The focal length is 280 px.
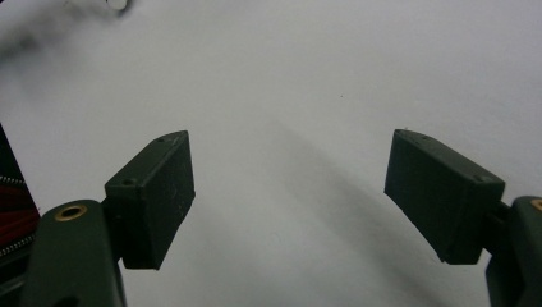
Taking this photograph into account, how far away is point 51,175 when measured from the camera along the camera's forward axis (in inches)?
8.18

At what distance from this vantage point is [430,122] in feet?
0.456

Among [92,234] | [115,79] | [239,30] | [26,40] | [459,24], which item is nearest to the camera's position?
[92,234]

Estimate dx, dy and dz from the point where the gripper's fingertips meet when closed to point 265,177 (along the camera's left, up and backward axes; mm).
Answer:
(12, -7, -41)

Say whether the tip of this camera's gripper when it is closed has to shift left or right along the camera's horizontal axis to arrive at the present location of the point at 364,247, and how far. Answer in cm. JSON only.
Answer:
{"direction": "right", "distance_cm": 3.3}

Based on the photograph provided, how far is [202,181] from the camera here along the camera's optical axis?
16.5cm

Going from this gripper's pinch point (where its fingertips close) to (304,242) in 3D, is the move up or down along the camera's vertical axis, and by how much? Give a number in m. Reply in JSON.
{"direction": "down", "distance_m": 0.035}

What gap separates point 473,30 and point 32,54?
414mm

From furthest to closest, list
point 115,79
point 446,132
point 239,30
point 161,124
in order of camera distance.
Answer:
point 115,79
point 239,30
point 161,124
point 446,132

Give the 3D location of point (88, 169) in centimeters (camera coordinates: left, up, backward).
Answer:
(13.1, -1.2, -19.9)

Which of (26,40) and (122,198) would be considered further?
(26,40)

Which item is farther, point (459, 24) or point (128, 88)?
point (128, 88)

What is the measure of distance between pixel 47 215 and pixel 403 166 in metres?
0.102

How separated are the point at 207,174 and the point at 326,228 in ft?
0.250

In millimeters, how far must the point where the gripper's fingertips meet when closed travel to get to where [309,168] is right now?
37

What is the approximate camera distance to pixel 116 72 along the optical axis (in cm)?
24.4

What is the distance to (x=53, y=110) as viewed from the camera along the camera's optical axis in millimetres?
247

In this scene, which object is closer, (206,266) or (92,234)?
(92,234)

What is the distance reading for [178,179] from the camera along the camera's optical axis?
3.55 inches

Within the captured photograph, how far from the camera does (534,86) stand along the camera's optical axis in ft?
0.430

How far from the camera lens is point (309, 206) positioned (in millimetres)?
138

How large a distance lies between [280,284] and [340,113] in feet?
0.311

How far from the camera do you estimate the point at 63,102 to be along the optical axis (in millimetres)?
248

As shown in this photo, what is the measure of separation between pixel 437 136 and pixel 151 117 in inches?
7.23

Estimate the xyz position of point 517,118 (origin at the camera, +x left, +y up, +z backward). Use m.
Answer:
(-0.113, 0.016, -0.127)

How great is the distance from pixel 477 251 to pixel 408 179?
2.6 centimetres

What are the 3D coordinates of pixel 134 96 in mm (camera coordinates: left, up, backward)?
(108, 45, -221)
